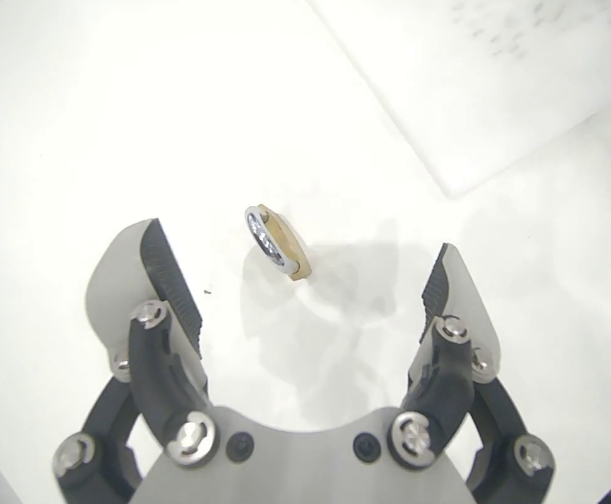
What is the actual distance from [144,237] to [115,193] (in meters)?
0.15

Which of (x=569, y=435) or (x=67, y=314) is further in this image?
(x=67, y=314)

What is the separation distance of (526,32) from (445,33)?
0.05 meters

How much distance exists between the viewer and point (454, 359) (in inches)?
2.89

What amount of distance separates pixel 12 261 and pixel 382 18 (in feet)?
1.04

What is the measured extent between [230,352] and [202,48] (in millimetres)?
208

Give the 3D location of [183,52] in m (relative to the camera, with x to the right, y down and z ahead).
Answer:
(-0.087, -0.141, 0.204)

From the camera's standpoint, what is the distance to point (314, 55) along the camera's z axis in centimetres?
19.0

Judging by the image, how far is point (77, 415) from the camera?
20.9 centimetres

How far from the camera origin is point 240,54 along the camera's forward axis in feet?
0.65

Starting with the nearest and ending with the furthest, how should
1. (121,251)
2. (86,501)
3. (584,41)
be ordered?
(86,501) < (121,251) < (584,41)

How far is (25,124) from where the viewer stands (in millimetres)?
222

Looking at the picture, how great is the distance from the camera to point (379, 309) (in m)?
0.18

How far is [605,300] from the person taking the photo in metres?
0.16

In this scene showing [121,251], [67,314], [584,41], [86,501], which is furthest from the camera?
[67,314]

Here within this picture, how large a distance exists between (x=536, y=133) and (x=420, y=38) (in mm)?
91

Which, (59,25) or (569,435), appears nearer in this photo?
(569,435)

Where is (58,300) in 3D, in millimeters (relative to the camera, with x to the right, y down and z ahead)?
(-178, 35, 213)

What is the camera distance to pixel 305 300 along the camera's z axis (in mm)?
188

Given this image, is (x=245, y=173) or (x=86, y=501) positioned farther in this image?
(x=245, y=173)

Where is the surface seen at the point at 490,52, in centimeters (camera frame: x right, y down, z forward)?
(11.3, -12.2, 17.2)

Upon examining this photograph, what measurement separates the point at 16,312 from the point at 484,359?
299 millimetres

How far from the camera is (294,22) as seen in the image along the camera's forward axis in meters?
0.19
